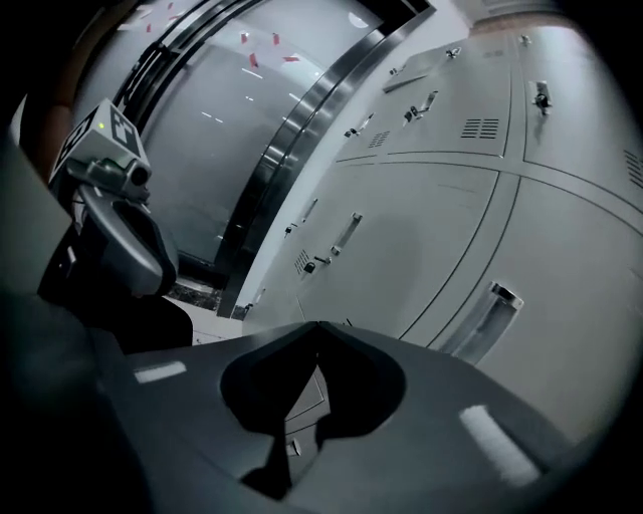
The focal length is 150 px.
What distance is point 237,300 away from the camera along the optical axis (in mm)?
709

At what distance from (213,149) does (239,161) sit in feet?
0.51

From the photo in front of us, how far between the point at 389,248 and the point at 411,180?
140 millimetres

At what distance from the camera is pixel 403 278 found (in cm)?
19.6

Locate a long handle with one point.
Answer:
(488, 313)

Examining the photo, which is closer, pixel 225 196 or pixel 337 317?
pixel 337 317

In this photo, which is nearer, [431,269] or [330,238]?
[431,269]

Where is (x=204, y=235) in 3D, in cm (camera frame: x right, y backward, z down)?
(-63.3, -70.0, -9.9)

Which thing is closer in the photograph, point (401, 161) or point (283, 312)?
point (401, 161)

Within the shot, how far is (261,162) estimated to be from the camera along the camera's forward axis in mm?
653

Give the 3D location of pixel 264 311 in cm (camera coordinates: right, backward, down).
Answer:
(-22.5, -55.9, 23.0)

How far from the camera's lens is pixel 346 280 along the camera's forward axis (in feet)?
0.94

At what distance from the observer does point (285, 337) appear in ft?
0.25

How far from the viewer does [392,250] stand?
22.9cm

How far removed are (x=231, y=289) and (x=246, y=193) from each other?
0.49 metres

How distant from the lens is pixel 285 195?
0.60 meters

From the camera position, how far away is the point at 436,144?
0.21 m

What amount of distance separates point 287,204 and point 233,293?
1.672 feet
